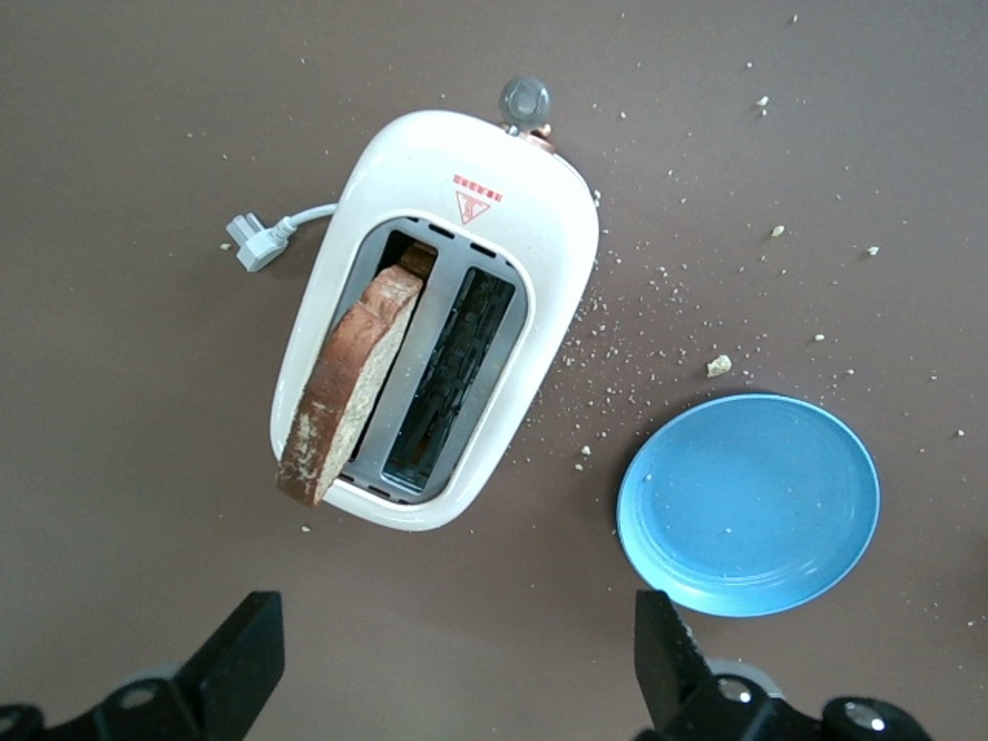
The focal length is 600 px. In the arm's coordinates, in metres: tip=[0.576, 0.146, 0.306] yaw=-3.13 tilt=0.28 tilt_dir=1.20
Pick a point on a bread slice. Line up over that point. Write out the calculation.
Bread slice: at (358, 354)
Where the gripper would land: (510, 397)
Error right in the picture ~ -0.055 m
Error up in the picture ~ 0.043 m
Picture right, in the arm's axes = (cos(yaw), sin(yaw)) = (cos(-3.13), sin(-3.13)) = (-1.000, -0.012)
Picture up, in the arm's axes = (-sin(yaw), cos(yaw)) = (0.012, -1.000)
Move = error right * picture right + error up * picture up = -0.055 * (-1.000, -0.012) + 0.043 * (0.012, -1.000) = (0.056, -0.042) m
Goal = tip + move = (0.576, 0.146) + (0.056, -0.042) = (0.632, 0.104) m
Distance to move = sqrt(0.056**2 + (-0.042)**2) = 0.070 m
Already lined up (within 0.02 m)? 0.070 >= 0.02, so no
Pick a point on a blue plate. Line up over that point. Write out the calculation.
Blue plate: at (749, 497)
Where the gripper would land: (510, 397)
Error right in the picture ~ 0.178 m
Error up in the picture ~ -0.145 m
Picture right, in the arm's axes = (cos(yaw), sin(yaw)) = (cos(-3.13), sin(-3.13)) = (-1.000, -0.012)
Picture up, in the arm's axes = (-sin(yaw), cos(yaw)) = (0.012, -1.000)
Move = error right * picture right + error up * picture up = 0.178 * (-1.000, -0.012) + (-0.145) * (0.012, -1.000) = (-0.180, 0.143) m
Goal = tip + move = (0.576, 0.146) + (-0.180, 0.143) = (0.396, 0.289) m
Distance to move = sqrt((-0.180)**2 + 0.143**2) = 0.230 m
Already lined up (within 0.02 m)? 0.230 >= 0.02, so no
